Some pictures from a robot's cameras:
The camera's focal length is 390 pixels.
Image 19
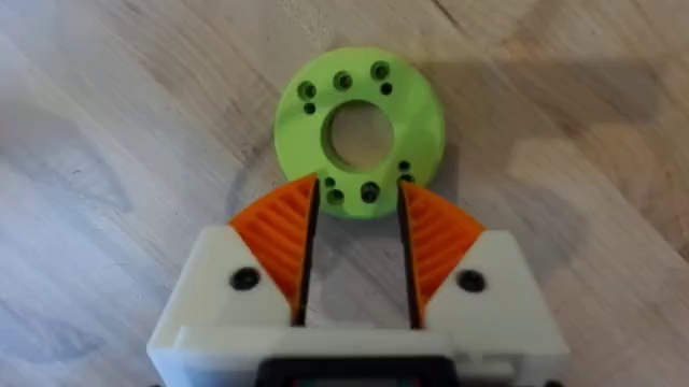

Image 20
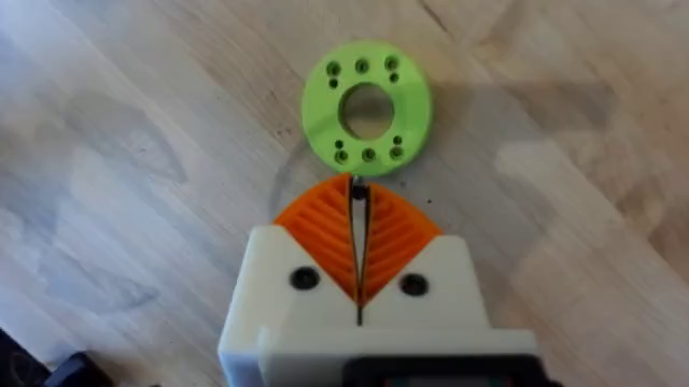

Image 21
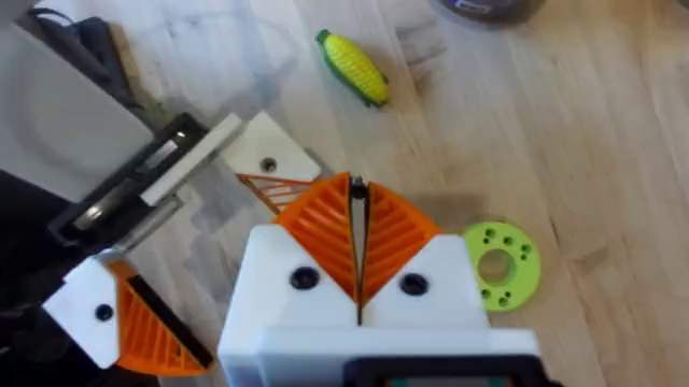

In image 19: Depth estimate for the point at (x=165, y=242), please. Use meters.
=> I'd say 0.258 m.
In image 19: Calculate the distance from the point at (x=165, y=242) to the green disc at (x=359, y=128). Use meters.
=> Just about 0.148 m.
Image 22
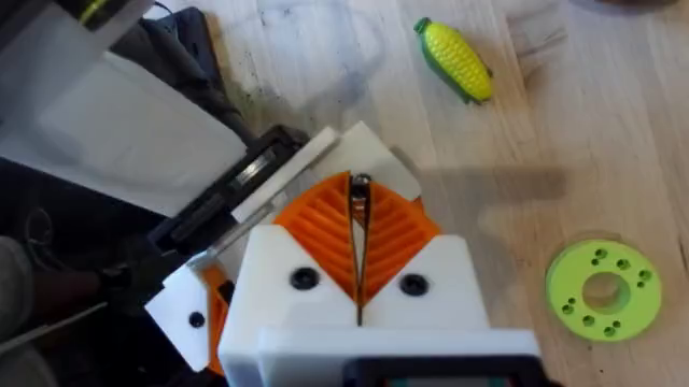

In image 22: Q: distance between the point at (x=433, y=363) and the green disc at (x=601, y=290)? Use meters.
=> Around 0.339 m, point to point.
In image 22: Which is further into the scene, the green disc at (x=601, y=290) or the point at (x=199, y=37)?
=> The point at (x=199, y=37) is further.
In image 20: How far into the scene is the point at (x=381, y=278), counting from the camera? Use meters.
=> 0.154 m.
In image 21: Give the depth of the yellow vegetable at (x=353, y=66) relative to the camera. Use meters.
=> 0.396 m.
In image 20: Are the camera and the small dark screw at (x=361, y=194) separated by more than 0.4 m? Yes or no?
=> no
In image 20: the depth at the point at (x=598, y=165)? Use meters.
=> Close to 0.282 m.
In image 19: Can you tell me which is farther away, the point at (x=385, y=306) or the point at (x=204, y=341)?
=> My answer is the point at (x=385, y=306).
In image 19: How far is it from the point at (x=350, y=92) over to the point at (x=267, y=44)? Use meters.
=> They're about 0.061 m apart.
